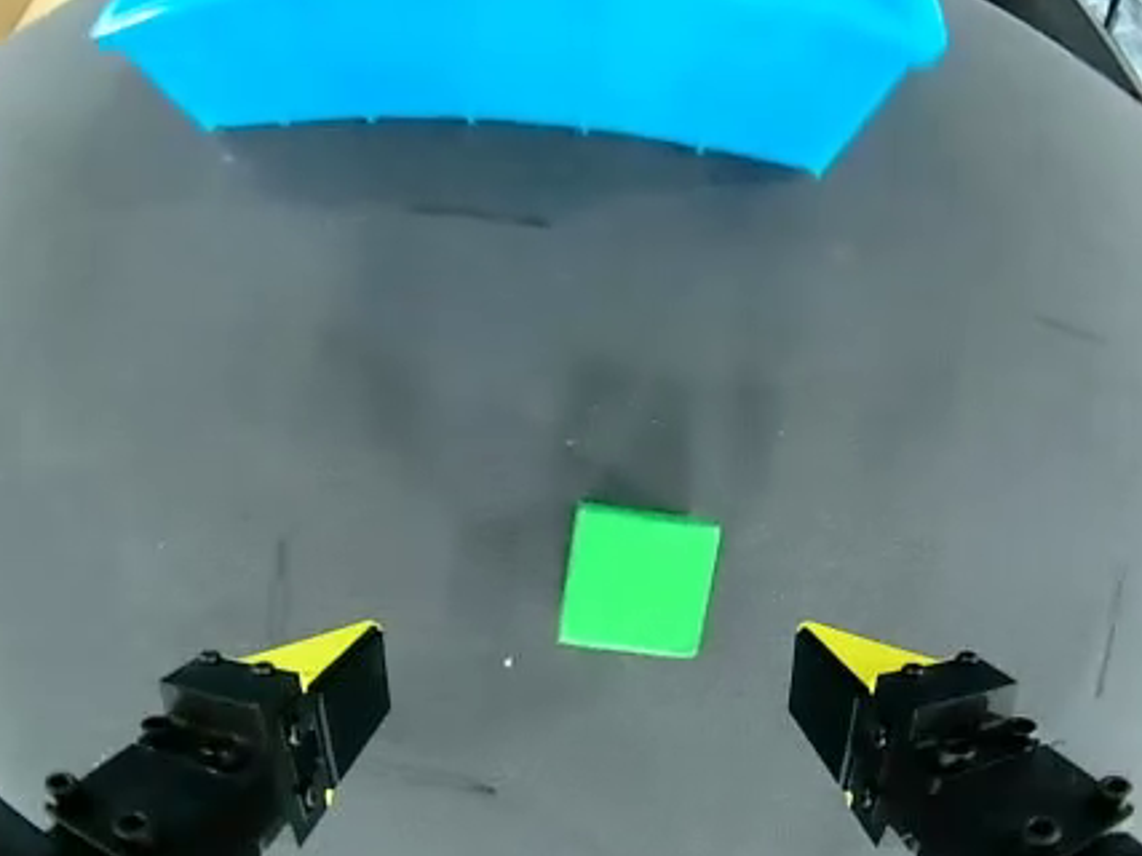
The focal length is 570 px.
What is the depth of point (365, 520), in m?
0.14
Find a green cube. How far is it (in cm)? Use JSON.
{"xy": [640, 571], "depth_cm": 11.0}
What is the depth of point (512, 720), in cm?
13.2
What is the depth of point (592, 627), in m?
0.11
